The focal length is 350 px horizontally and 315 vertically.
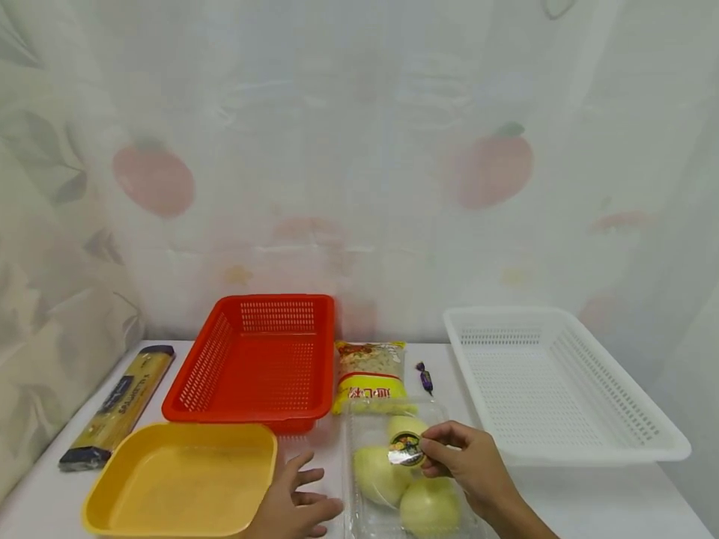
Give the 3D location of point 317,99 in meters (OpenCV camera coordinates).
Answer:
(-0.069, -0.308, 0.572)

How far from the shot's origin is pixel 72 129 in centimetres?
55.8

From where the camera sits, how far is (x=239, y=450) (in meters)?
0.583

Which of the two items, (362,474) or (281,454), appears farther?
(281,454)

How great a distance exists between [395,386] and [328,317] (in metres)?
0.201

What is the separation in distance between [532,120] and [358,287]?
48.3 cm

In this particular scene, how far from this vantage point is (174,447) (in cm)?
57.3

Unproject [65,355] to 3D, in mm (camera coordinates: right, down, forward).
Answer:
(-544, 176, 619)

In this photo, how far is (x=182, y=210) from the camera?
2.251 ft

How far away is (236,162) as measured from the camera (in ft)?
2.094

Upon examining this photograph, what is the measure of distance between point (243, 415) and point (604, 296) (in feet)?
2.452

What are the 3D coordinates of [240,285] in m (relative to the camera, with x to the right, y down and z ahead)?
(-0.286, 0.044, 0.829)

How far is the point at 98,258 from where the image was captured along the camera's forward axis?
2.116 feet

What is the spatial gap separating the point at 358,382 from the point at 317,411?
145 mm

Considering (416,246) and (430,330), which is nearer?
(416,246)

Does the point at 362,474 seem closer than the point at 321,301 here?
Yes

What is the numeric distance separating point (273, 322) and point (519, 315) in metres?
0.567

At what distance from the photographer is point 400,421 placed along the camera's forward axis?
0.588 metres

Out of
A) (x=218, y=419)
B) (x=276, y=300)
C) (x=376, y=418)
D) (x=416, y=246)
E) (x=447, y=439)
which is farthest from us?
(x=276, y=300)

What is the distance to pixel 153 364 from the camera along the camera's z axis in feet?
2.398

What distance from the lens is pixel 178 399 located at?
1.862 ft

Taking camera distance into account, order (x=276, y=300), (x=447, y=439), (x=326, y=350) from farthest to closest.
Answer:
(x=276, y=300), (x=326, y=350), (x=447, y=439)

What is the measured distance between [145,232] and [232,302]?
9.88 inches
